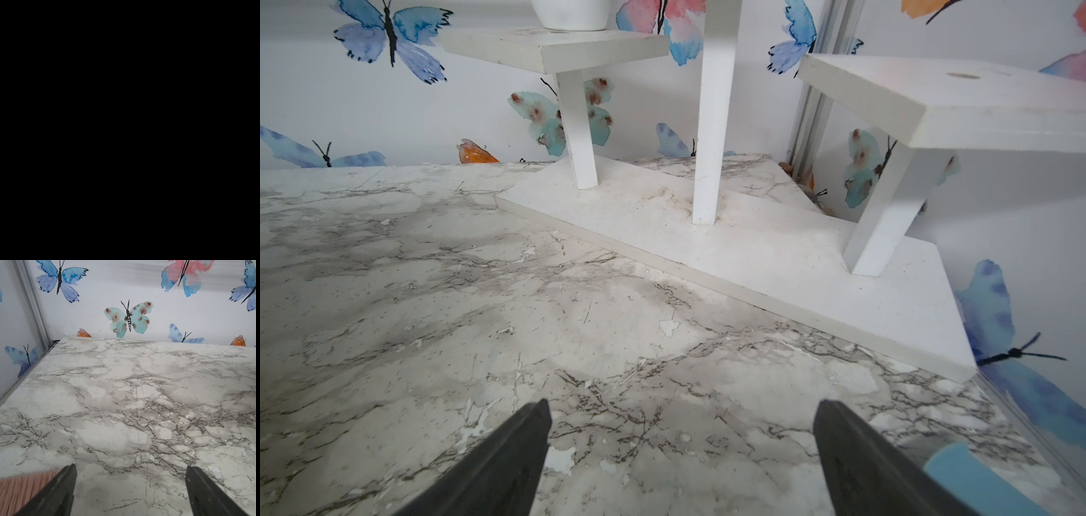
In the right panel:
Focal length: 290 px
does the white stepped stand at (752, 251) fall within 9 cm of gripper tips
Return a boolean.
False
